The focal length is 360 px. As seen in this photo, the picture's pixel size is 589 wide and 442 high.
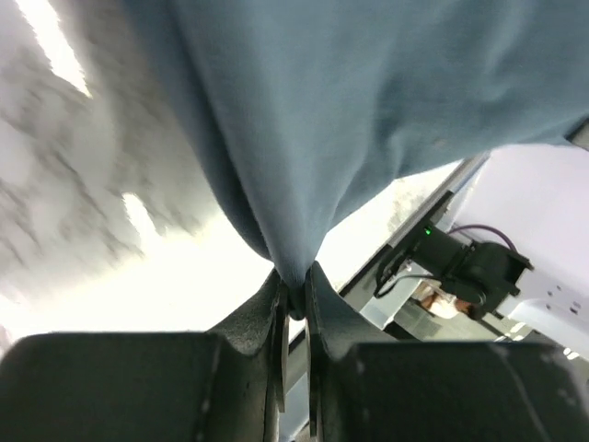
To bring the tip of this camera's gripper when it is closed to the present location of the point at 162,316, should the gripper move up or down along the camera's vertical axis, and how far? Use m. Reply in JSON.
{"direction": "down", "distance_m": 0.026}

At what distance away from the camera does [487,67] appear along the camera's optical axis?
0.172 meters

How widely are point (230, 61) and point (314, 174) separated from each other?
0.237 feet

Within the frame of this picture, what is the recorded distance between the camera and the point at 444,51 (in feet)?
0.542

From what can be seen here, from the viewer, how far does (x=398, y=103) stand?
18.0 cm

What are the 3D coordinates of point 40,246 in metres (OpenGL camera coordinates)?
(-0.075, -0.007, -0.104)

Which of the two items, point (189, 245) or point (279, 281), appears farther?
point (189, 245)

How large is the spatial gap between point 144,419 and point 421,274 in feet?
1.833

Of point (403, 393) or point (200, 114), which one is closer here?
point (403, 393)

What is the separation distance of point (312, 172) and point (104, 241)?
0.088 meters

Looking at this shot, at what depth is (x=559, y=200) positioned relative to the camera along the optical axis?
26.74 inches

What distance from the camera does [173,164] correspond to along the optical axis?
125mm

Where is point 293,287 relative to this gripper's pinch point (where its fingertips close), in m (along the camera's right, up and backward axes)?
(0.000, -0.001, 0.039)

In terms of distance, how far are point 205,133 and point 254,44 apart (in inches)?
1.22

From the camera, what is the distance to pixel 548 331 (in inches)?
17.37

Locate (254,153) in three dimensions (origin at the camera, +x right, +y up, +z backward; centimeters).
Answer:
(-1.6, 2.4, -12.4)

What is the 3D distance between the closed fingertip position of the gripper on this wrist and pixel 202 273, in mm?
53

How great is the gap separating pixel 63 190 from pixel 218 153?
4.7 centimetres

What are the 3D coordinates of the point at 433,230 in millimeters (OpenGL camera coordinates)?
(195, -12, -528)

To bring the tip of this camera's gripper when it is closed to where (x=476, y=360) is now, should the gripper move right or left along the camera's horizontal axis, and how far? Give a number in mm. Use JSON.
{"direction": "right", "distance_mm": 18}

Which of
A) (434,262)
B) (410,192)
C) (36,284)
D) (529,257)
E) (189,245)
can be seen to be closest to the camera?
(36,284)

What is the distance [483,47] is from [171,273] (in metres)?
0.175

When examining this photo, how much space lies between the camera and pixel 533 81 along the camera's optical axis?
0.568 feet

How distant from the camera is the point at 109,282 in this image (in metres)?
0.132

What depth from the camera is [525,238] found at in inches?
30.28

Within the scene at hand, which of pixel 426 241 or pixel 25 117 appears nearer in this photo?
pixel 25 117

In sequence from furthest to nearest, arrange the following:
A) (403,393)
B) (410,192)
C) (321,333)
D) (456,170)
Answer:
(456,170) > (410,192) > (321,333) > (403,393)
